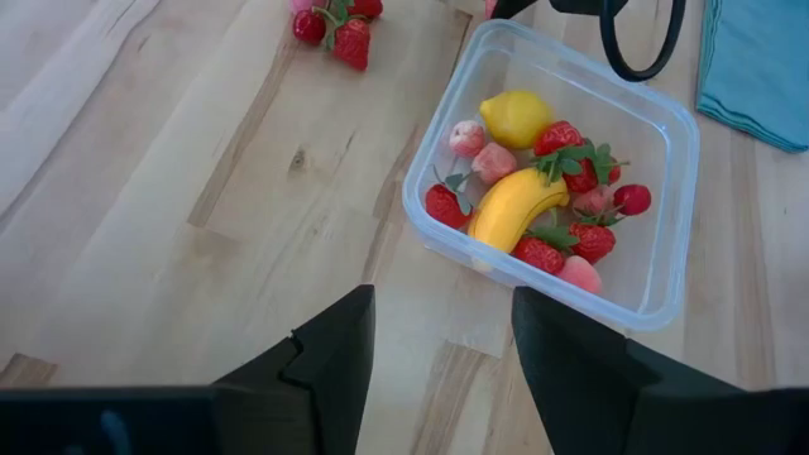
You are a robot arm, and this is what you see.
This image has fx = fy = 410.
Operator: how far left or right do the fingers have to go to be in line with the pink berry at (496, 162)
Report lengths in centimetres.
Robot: right 5.1 cm
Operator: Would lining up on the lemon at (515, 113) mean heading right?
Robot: yep
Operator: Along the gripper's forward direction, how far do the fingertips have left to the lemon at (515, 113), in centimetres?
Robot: 20.5 cm
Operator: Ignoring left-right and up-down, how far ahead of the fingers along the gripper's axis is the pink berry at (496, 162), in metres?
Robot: 0.191 m
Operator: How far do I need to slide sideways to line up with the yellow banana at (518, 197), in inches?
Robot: right 2.5 in
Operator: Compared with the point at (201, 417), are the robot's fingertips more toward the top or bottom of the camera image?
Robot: top
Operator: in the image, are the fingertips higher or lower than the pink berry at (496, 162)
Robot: lower
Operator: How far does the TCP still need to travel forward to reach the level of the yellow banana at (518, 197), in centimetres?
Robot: 16.5 cm
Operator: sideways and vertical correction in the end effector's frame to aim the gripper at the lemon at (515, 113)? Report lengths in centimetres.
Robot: right 6.5 cm / up 3.5 cm
